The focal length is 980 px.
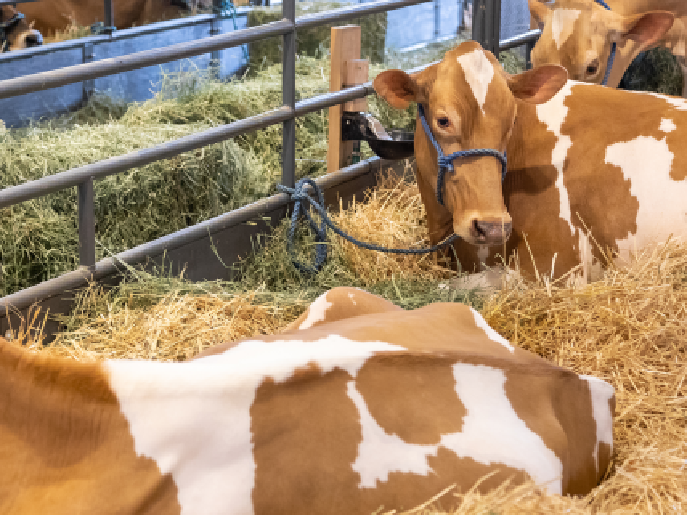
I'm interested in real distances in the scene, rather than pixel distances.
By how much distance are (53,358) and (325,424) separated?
0.53 meters

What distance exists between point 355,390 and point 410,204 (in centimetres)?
281

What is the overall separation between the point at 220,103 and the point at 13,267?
1.96 meters

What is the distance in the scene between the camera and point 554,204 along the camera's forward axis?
3.74m

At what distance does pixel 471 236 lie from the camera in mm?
3404

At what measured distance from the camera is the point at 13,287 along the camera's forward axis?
151 inches

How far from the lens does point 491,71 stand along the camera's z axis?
11.3ft

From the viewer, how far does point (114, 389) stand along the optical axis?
1.83 meters

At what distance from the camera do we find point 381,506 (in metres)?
1.90

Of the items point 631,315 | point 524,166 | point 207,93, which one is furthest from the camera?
point 207,93

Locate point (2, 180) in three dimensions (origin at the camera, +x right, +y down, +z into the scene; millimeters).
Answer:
(-1455, -329, 4158)

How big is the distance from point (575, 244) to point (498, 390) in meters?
1.69

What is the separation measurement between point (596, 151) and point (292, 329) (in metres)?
1.67

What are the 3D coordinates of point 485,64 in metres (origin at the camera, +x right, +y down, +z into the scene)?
(0.50, -0.68, 3.44)

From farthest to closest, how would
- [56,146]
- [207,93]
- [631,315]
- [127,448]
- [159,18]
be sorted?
[159,18]
[207,93]
[56,146]
[631,315]
[127,448]

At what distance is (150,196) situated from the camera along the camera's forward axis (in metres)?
4.38

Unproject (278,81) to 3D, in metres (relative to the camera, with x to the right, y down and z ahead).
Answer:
(-0.40, -1.09, 6.06)

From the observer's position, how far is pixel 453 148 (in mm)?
3489

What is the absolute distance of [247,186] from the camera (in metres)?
4.76

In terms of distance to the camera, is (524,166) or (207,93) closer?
(524,166)

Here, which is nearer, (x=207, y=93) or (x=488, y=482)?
(x=488, y=482)

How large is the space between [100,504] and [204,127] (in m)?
3.62
